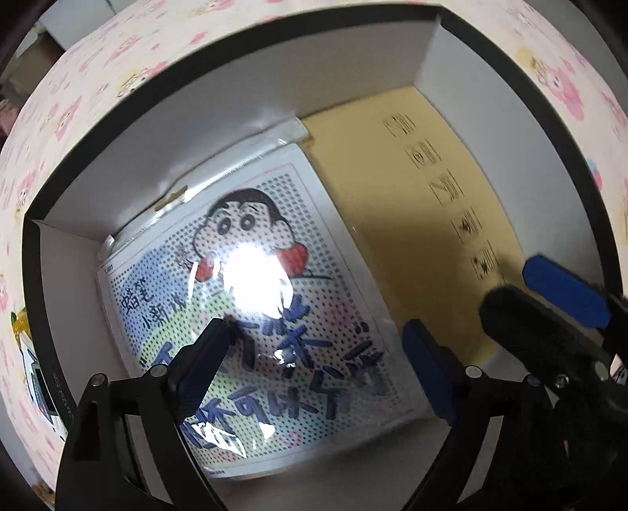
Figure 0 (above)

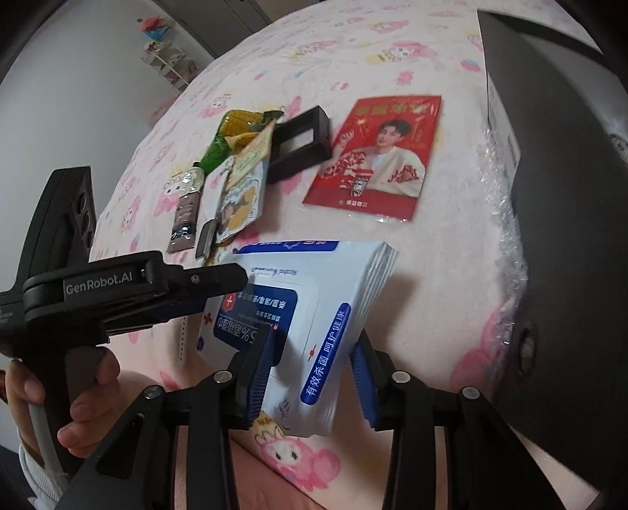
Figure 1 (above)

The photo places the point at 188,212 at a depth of 26.7cm.
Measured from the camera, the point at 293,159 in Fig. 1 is 19.5cm away.
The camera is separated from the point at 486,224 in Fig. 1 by 11.6cm.
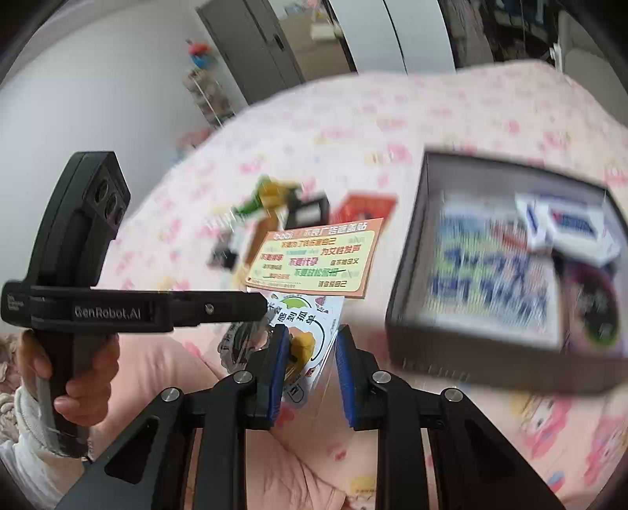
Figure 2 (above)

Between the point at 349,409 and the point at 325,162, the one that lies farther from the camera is the point at 325,162.
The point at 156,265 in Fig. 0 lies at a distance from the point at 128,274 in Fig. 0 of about 2.3cm.
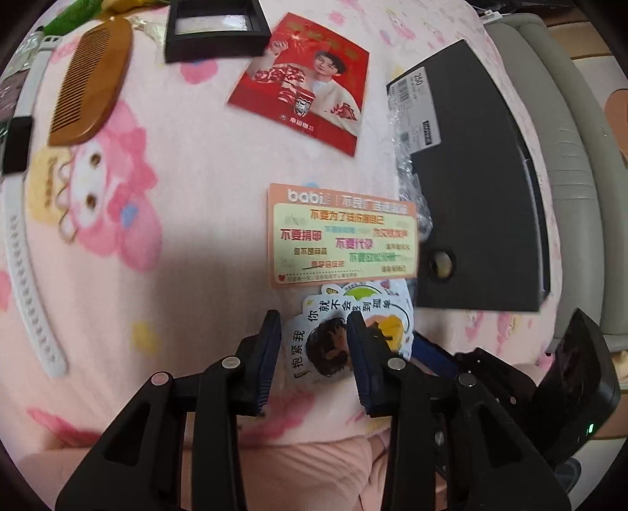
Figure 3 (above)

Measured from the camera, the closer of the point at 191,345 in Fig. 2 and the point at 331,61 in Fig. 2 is the point at 191,345 in Fig. 2.
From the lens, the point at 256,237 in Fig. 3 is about 14.2cm away.
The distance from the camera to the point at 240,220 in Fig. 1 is 20.5cm.
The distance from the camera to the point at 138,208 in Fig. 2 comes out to 79.2cm.
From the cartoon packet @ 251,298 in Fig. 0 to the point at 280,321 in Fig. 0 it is 1.7cm.
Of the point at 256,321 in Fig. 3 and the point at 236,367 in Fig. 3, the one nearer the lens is the point at 236,367 in Fig. 3.
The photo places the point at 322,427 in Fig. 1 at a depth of 9.9cm.
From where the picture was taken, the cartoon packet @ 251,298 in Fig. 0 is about 11.2cm away.
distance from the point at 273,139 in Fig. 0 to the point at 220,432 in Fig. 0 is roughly 16.7cm
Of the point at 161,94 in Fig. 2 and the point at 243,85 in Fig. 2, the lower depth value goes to the point at 161,94 in Fig. 2.
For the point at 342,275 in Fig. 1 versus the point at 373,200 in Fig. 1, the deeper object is the point at 373,200 in Fig. 1.
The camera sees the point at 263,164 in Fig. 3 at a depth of 14.4cm.
